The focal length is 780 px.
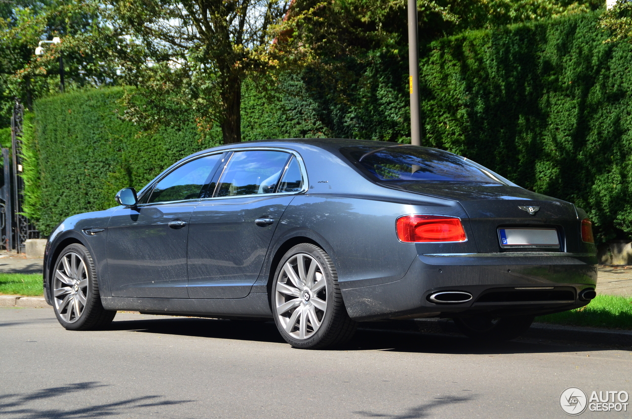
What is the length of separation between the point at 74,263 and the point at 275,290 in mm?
2693

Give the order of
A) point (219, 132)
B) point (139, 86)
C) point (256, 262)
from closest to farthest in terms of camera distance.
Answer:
1. point (256, 262)
2. point (139, 86)
3. point (219, 132)

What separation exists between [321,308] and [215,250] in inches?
46.1

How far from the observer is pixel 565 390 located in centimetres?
430

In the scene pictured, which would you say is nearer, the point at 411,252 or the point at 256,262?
the point at 411,252

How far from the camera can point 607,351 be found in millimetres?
5793

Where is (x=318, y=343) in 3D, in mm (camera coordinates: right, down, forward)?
(20, 965, 5613)

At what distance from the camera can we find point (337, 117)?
47.8 ft

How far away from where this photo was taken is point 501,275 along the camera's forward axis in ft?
16.6

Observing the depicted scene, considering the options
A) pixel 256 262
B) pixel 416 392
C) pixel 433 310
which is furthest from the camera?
pixel 256 262

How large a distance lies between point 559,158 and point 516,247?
24.3 ft

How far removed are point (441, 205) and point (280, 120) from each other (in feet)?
34.5

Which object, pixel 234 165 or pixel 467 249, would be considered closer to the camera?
pixel 467 249

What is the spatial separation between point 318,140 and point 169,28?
7788 mm

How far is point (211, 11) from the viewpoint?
42.1 ft

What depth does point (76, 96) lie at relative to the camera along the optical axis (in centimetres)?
1955

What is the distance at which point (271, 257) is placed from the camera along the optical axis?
586cm

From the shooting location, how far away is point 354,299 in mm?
5320

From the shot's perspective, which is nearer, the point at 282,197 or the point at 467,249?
the point at 467,249

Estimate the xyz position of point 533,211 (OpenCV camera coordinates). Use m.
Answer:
(1.48, 0.01, 5.27)

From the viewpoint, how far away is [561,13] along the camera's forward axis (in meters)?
22.9

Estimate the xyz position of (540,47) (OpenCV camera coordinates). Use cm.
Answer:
(354, -256, 1227)

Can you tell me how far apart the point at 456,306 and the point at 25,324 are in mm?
5041
